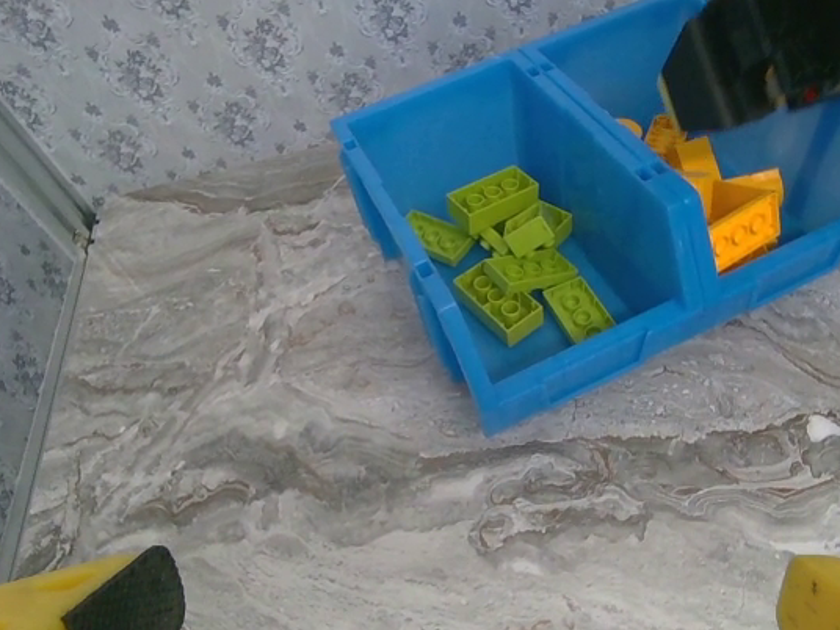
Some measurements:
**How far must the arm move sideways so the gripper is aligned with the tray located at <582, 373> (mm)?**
Close to 67 millimetres right.

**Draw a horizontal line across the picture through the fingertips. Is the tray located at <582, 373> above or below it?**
In the picture, the tray located at <582, 373> is above the fingertips.

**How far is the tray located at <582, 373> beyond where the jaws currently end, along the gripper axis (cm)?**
26.5 centimetres more.

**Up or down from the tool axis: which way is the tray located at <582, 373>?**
Go down.

